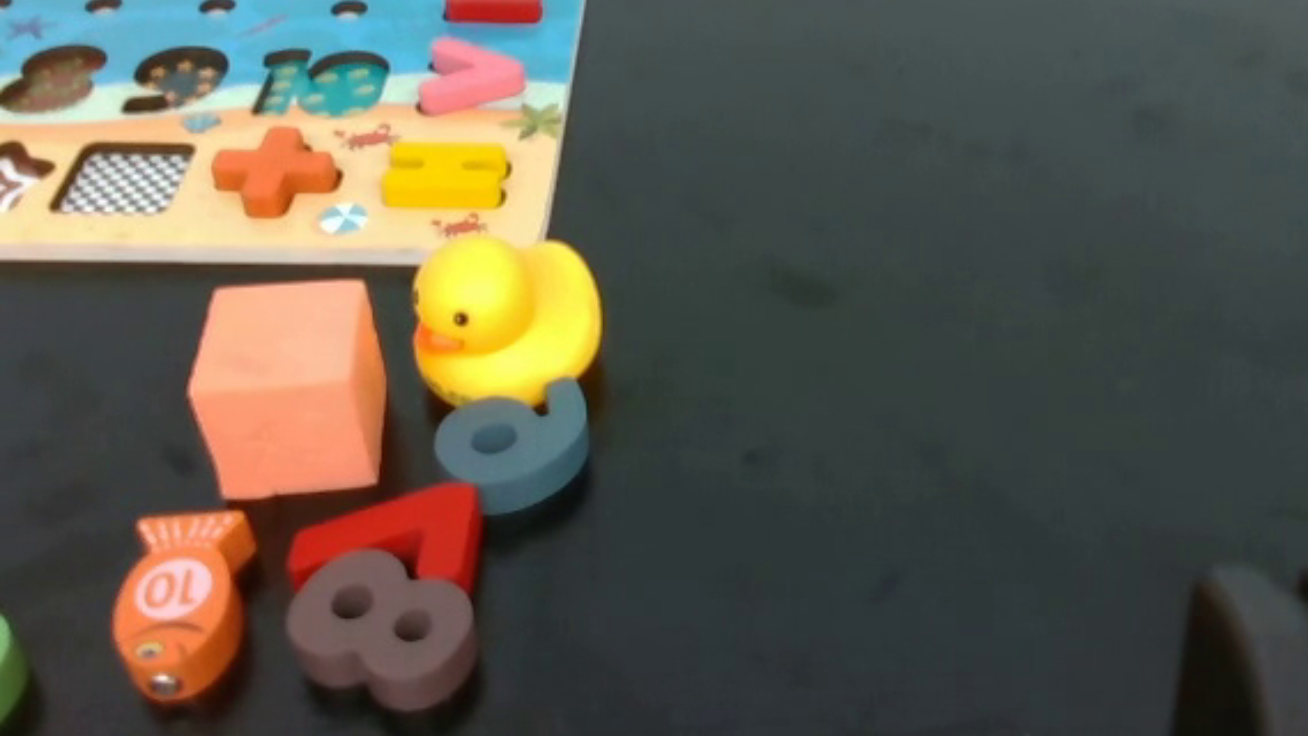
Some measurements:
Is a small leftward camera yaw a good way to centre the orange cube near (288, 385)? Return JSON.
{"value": "yes"}
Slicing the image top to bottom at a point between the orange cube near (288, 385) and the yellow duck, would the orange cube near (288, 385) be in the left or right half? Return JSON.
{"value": "left"}
